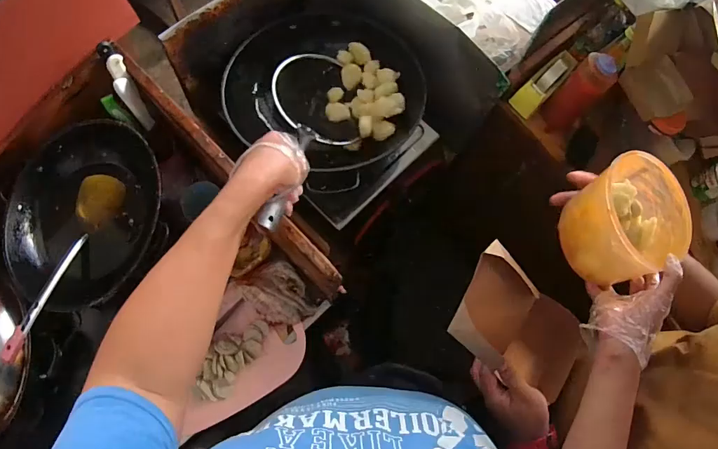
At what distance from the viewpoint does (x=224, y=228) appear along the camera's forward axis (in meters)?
0.417

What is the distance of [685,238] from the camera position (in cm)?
43.8

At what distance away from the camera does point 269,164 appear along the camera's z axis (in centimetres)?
45.3

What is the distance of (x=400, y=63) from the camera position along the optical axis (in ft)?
2.460

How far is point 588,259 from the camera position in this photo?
1.605 feet

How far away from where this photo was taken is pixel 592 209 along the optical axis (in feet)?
1.531

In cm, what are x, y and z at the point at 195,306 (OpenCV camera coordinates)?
(-15.2, 7.5, 37.9)

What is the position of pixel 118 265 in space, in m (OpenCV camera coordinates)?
(-0.404, 0.062, 0.648)

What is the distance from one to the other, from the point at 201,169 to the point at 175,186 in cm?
6.4

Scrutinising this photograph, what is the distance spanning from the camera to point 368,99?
0.761 meters

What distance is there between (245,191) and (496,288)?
0.956 ft

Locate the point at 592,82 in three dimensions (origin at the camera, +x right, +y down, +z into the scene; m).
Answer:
(0.422, -0.263, 0.668)

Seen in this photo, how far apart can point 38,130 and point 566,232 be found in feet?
2.718

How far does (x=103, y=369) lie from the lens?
30.8 centimetres

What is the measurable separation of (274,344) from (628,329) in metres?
0.577

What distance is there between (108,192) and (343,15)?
0.528 meters

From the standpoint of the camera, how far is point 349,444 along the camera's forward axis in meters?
0.330
